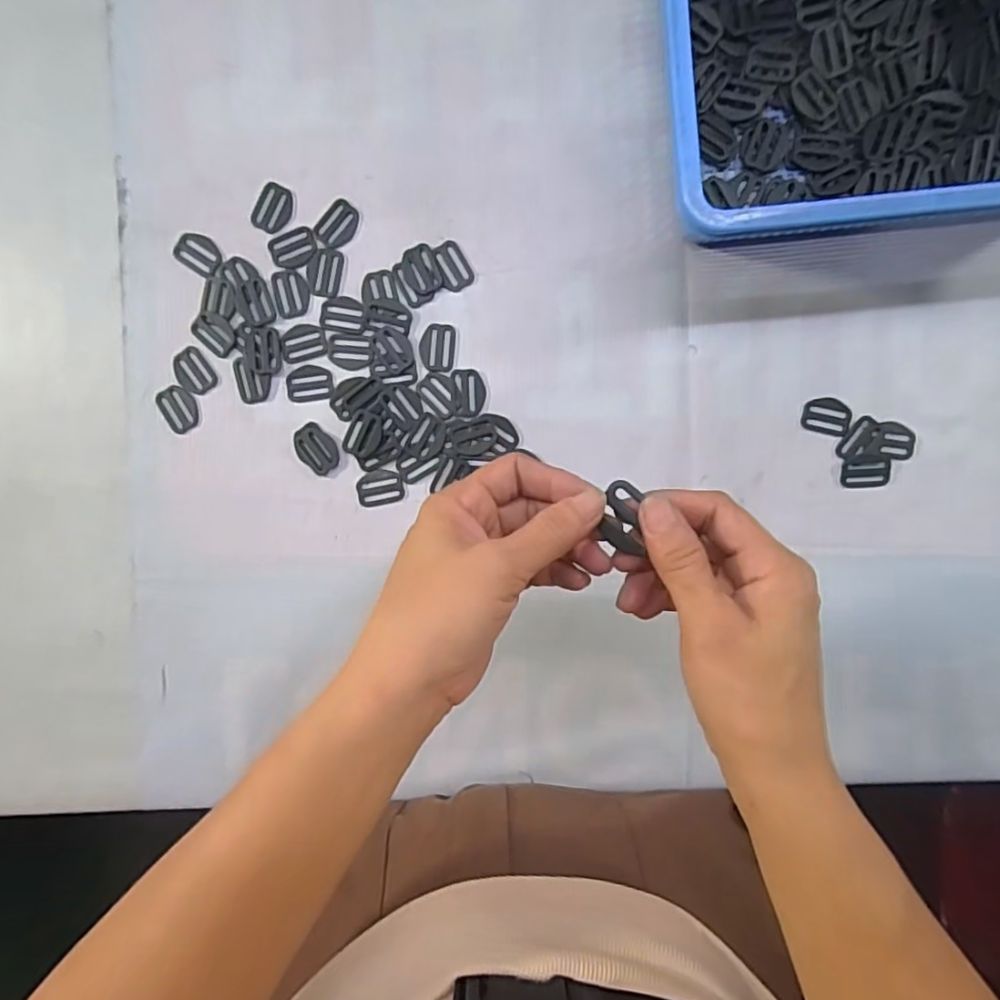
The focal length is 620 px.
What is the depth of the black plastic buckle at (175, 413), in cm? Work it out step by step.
Endpoints: (167, 387), (192, 430)
True size ≈ 3.5 cm
Apparent size = √((192 - 167)² + (430 - 387)²) = 50 px
Depth = focal length · true size / apparent size = 620 · 3.5 / 50 = 43.4 cm
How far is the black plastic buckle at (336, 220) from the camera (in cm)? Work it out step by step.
Endpoints: (354, 207), (323, 245)
True size ≈ 3.4 cm
Apparent size = √((354 - 323)² + (245 - 207)²) = 49 px
Depth = focal length · true size / apparent size = 620 · 3.4 / 49 = 43.0 cm
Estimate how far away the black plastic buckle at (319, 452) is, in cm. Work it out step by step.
Endpoints: (297, 429), (336, 468)
True size ≈ 3.8 cm
Apparent size = √((336 - 297)² + (468 - 429)²) = 55 px
Depth = focal length · true size / apparent size = 620 · 3.8 / 55 = 42.8 cm
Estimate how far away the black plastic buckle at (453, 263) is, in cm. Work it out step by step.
Endpoints: (438, 245), (464, 288)
True size ≈ 3.4 cm
Apparent size = √((464 - 438)² + (288 - 245)²) = 50 px
Depth = focal length · true size / apparent size = 620 · 3.4 / 50 = 42.2 cm
